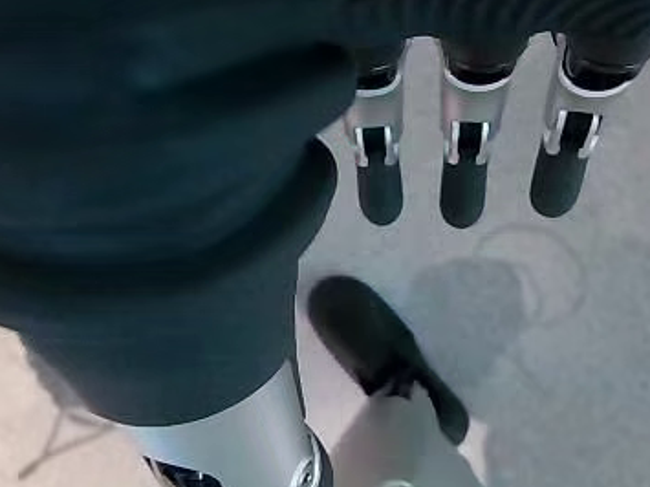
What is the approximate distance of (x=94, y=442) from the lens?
1.932ft

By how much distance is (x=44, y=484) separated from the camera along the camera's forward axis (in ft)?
1.949

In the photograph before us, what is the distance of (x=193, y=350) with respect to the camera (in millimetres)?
86

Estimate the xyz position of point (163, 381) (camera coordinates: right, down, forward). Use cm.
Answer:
(-2.5, 2.1, 9.1)

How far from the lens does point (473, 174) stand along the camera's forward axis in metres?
0.193

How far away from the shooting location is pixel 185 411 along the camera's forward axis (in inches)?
3.91

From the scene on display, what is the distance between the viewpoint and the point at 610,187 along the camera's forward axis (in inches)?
19.12

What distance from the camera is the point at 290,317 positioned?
0.102 m

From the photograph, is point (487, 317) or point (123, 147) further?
point (487, 317)

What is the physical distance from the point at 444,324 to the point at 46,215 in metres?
0.475

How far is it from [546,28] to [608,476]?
1.576ft

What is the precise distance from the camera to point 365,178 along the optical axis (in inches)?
7.26

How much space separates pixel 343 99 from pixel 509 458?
48.2cm

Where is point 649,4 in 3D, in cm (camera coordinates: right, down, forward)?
(4.7, -3.5, 8.6)

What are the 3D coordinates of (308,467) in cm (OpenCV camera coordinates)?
(-0.4, 5.6, 13.9)

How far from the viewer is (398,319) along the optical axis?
53.1 cm

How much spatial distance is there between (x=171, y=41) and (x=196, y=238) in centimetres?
2.3

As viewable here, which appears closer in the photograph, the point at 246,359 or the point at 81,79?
the point at 81,79

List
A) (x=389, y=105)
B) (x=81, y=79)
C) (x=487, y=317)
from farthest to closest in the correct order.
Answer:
1. (x=487, y=317)
2. (x=389, y=105)
3. (x=81, y=79)

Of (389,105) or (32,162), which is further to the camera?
(389,105)

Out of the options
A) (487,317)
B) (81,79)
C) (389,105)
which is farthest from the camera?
(487,317)

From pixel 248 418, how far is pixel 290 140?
58 mm

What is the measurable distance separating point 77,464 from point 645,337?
1.819 feet
